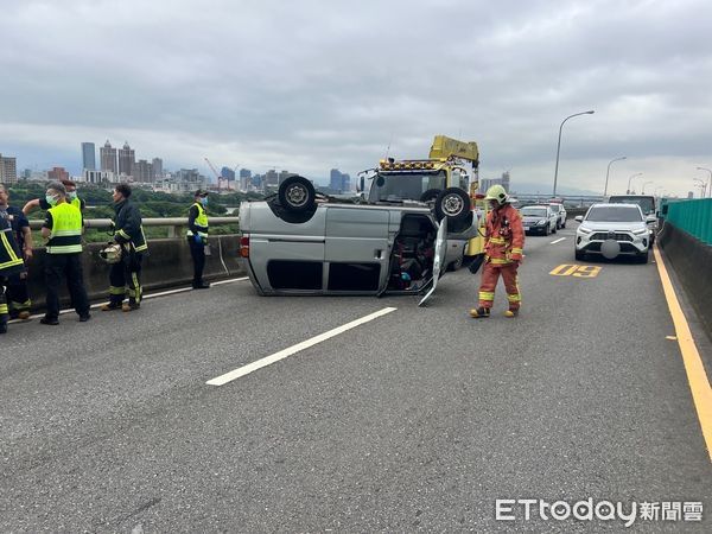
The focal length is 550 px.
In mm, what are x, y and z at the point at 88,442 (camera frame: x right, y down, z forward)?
(-1724, 1128, 3531)

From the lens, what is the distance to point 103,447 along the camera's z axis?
136 inches

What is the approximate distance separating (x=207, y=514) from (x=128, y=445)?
40.1 inches

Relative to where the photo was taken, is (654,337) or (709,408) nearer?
(709,408)

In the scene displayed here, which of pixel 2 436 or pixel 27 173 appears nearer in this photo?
pixel 2 436

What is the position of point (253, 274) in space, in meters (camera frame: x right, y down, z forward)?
(-1.62, 0.12, 8.62)

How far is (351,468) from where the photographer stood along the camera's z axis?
3.22 metres

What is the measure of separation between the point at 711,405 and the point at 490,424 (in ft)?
6.16

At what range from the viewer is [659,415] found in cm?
407

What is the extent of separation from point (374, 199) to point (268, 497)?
1007cm

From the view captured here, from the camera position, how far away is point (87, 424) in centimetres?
379

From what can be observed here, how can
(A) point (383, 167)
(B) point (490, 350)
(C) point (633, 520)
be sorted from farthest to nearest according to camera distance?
1. (A) point (383, 167)
2. (B) point (490, 350)
3. (C) point (633, 520)

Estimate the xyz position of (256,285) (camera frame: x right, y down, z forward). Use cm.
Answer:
(-158, 29, 876)

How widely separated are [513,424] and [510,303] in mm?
3872

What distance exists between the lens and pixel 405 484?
305 centimetres

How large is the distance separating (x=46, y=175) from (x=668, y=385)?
8761 mm

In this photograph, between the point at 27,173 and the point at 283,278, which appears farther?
the point at 27,173

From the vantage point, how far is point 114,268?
25.8 feet

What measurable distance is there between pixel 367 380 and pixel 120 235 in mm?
4787

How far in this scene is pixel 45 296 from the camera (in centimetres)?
789

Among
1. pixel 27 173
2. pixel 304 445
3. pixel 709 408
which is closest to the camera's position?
pixel 304 445

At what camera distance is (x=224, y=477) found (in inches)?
122

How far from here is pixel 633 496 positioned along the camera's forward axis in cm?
296
